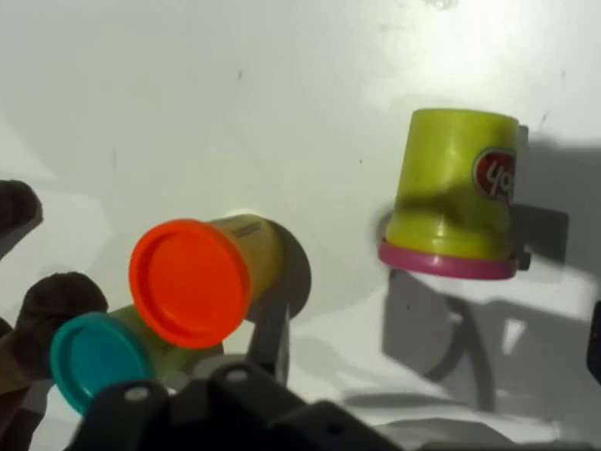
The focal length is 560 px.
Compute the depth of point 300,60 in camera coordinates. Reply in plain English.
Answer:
The range from the camera to point 300,60 is 23.8 cm.
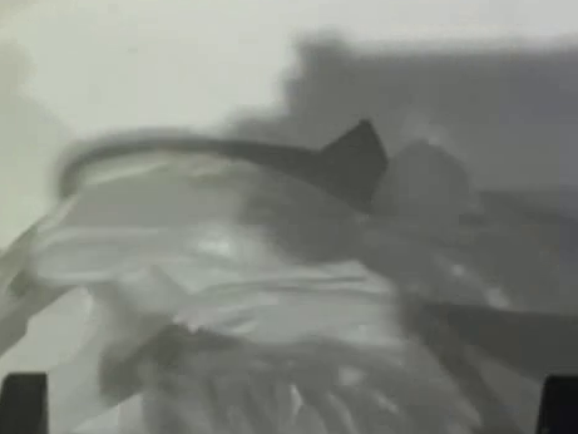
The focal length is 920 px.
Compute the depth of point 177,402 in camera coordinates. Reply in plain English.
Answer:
The range from the camera to point 177,402 is 25.4 cm.
